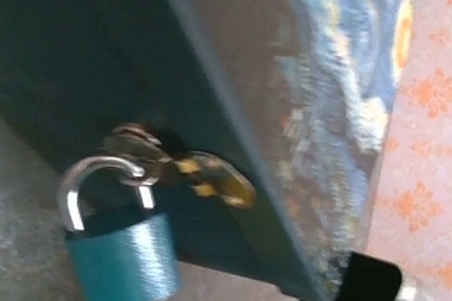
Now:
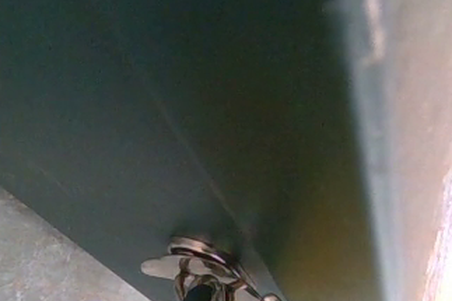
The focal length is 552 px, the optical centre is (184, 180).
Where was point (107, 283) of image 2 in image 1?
out of view
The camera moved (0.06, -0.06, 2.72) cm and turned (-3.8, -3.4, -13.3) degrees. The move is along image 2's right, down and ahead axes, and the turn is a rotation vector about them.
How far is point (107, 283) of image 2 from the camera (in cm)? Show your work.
Match in image 1: out of view, so can't triangulate
Depth by eye ~ 18.2 cm
